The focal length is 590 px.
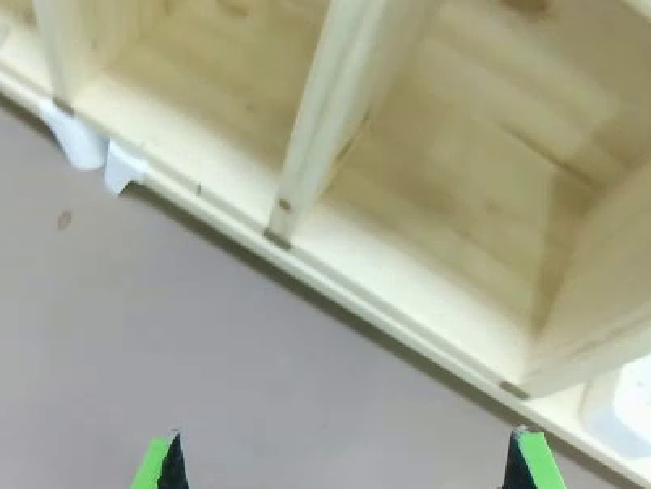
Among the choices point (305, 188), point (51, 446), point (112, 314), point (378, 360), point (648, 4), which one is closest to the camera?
point (648, 4)

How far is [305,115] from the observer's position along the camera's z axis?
0.896 feet

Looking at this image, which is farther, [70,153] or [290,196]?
[70,153]

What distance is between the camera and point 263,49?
0.440 m

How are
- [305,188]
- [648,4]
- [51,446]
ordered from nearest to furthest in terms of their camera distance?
[648,4] → [305,188] → [51,446]

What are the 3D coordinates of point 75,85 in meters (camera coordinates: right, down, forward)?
(-0.175, -0.114, 0.379)

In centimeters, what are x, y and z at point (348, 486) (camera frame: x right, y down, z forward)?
(1.6, 16.7, 38.4)

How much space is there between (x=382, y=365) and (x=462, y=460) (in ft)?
0.309

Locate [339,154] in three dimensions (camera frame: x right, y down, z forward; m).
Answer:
(0.008, -0.054, 0.353)

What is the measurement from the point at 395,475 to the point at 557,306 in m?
0.166

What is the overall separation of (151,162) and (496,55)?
0.837ft

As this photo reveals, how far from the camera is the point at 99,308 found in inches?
15.71

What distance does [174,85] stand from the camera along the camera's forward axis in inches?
16.15

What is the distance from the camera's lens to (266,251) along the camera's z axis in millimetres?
396

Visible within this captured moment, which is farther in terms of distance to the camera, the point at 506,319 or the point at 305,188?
the point at 506,319

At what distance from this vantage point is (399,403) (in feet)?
1.368

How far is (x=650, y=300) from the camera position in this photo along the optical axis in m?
0.266

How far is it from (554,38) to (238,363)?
0.314 meters

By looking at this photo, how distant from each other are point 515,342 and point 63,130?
0.363 metres

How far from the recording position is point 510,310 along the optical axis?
39.4 cm

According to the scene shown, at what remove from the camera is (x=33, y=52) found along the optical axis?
15.66 inches

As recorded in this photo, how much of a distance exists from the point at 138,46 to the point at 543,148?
0.325m

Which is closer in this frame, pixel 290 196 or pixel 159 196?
pixel 290 196
